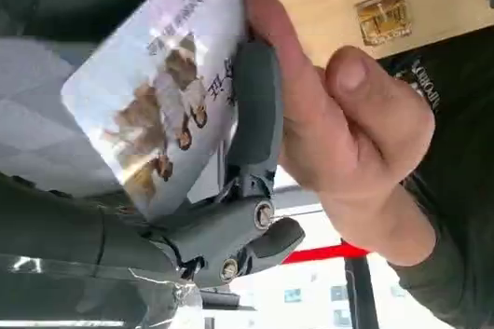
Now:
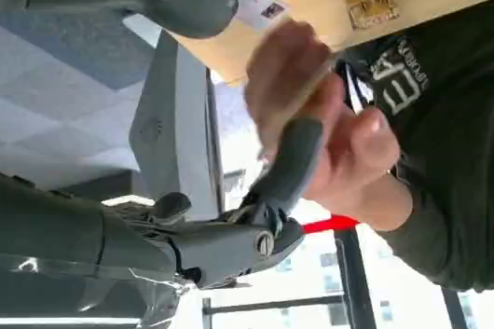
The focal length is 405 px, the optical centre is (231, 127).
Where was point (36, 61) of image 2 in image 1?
[58, 72]
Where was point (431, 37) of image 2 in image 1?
[446, 58]
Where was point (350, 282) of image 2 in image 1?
[360, 316]
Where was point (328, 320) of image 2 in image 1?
out of view
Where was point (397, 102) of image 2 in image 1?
hidden
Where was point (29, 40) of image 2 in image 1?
[52, 51]
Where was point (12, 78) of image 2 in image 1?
[33, 88]
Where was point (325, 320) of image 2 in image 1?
out of view
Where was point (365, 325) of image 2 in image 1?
out of view
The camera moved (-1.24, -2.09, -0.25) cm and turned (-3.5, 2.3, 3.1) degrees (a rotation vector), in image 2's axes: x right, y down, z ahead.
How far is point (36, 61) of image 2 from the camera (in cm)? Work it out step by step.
Match in image 1: (58, 72)
Lens distortion: small
Without the rotation = (58, 72) rotated by (3.5, -2.3, -3.1) degrees = (33, 56)
Shift in y = 56 - 61 = -5 px, too small to triangulate
Depth ≈ 189.1 cm
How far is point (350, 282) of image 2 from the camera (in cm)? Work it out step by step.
Match in image 1: (360, 316)
Lens distortion: small
Without the rotation = (360, 316) rotated by (3.5, -2.3, -3.1) degrees = (348, 278)
Shift in y = 278 - 282 = -4 px, too small to triangulate
Depth ≈ 298.6 cm
